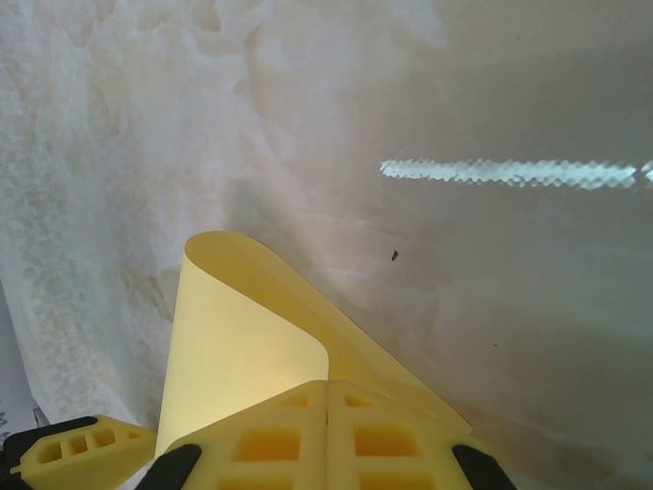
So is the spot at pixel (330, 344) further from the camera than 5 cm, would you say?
yes
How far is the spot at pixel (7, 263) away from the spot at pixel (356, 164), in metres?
~0.521 m
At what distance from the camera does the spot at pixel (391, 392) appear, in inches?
~3.6 in
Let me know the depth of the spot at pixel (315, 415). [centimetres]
~7.3 cm
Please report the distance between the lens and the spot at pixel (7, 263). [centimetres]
~45.3 cm
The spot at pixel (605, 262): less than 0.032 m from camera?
no
